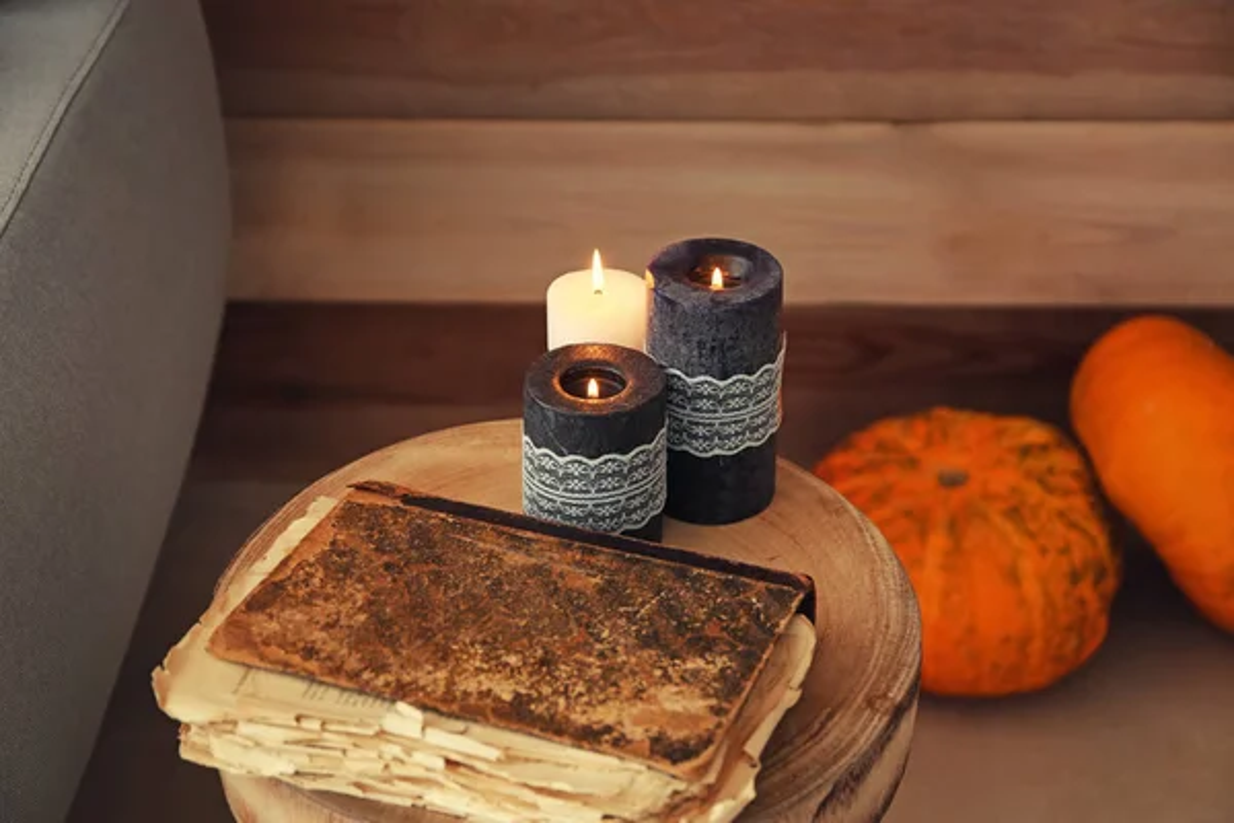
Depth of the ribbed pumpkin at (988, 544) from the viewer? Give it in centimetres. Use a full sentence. The depth of the ribbed pumpkin at (988, 544) is 158.2 centimetres.
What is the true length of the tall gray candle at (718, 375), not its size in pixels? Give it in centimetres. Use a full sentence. The physical length of the tall gray candle at (718, 375) comes to roughly 14.4 centimetres.
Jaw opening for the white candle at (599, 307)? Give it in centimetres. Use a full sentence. The width across the white candle at (599, 307) works out to 5.3 centimetres.
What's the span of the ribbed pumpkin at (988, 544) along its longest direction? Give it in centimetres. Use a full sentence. The estimate for the length of the ribbed pumpkin at (988, 544) is 20.8 centimetres.
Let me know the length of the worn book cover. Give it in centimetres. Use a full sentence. The length of the worn book cover is about 24.2 centimetres.
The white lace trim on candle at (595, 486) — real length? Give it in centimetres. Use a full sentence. The object referred to as the white lace trim on candle at (595, 486) is roughly 7.2 centimetres long.
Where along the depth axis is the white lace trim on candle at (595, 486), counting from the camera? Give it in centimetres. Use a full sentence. The depth of the white lace trim on candle at (595, 486) is 116.1 centimetres.
